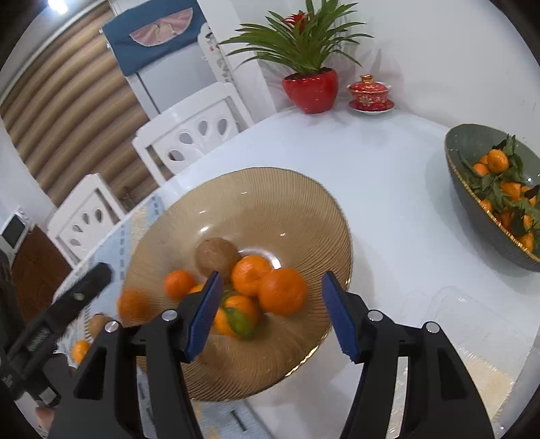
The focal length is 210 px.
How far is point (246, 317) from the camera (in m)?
0.18
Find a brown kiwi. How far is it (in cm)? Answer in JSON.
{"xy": [216, 257], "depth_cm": 22.6}
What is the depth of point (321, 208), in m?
0.20
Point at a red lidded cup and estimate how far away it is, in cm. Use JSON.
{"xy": [370, 93], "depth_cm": 36.1}
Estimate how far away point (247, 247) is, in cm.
26.7
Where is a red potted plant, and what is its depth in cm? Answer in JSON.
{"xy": [311, 84], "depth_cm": 42.8}
